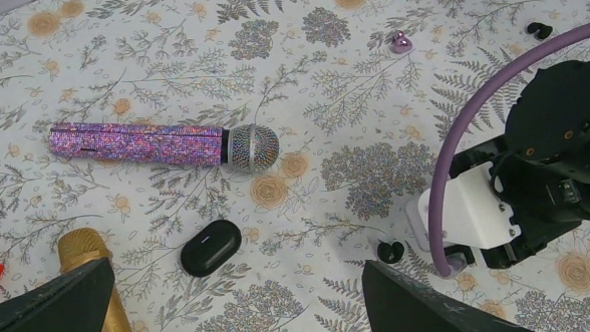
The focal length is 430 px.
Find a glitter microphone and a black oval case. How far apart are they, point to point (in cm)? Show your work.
Glitter microphone: at (243, 146), depth ~ 43.0 cm
Black oval case: at (211, 249), depth ~ 41.9 cm
Difference in the image plane ~ 10.6 cm
Depth difference = 43.0 - 41.9 = 1.1 cm
Total distance = sqrt(difference in the image plane**2 + depth difference**2) = sqrt(10.6**2 + 1.1**2) = 10.7 cm
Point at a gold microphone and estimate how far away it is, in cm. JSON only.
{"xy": [83, 247], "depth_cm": 39.7}
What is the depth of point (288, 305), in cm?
42.5
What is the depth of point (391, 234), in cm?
44.8
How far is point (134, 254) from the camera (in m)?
0.441
